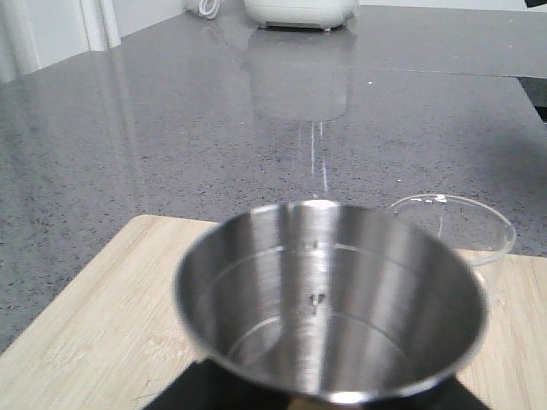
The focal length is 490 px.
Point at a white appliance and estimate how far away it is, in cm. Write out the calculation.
Pixel: (301, 6)
Endpoints: (246, 11), (356, 11)
Size in the image = 356 - 246 = 110 px
True size ≈ 20.5 cm
Distance from the camera = focal length · true size / size in the image = 490 · 20.5 / 110 = 91.3 cm
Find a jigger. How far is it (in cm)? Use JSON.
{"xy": [316, 326], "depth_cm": 13.7}
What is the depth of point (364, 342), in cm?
13.4
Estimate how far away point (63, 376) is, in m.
0.20
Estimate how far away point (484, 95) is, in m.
0.60
